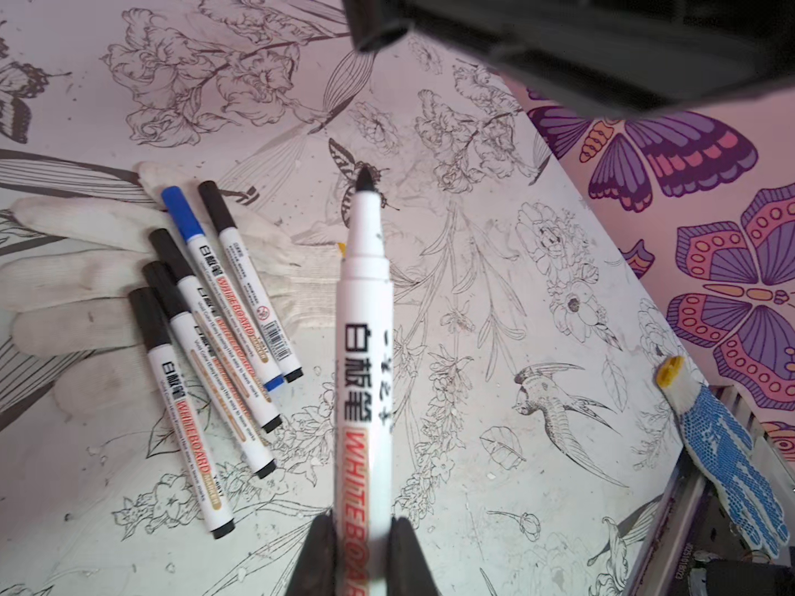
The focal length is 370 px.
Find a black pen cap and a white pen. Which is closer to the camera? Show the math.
Black pen cap: pixel (164, 244), depth ≈ 23.3 cm
White pen: pixel (364, 288), depth ≈ 8.0 cm
Depths: 8.0 < 23.3
Closer to the camera: white pen
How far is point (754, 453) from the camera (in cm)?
48.5
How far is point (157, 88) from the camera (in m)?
0.290
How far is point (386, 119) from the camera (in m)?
0.402
